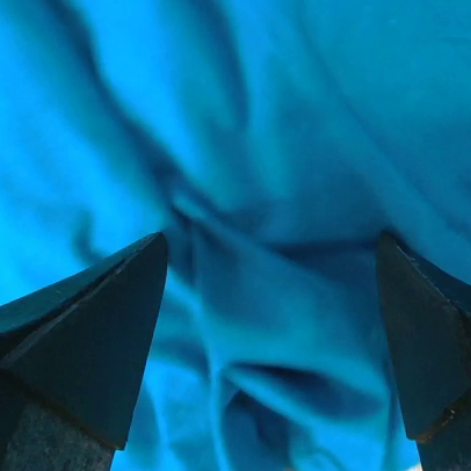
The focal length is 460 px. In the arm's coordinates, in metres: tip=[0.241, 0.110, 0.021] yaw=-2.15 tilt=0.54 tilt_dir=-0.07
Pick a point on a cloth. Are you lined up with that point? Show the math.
Cloth: pixel (272, 88)
Spot straight below the gripper: (274, 238)
Error right in the image: about -0.001 m
Error up in the image: about 0.051 m
Image right, in the arm's axes = (cos(yaw), sin(yaw)) = (cos(-2.15), sin(-2.15)) = (-0.547, -0.837)
Image up, in the arm's axes = (-sin(yaw), cos(yaw)) = (0.837, -0.547)
Move = error right * image right + error up * image up = -0.001 * (-0.547, -0.837) + 0.051 * (0.837, -0.547) = (0.043, -0.027) m
New position = tip + move = (0.241, 0.110) + (0.043, -0.027) = (0.284, 0.083) m
Length of the move = sqrt(0.043^2 + (-0.027)^2) = 0.051 m
Lined up (within 0.02 m)? 0.051 >= 0.02, so no
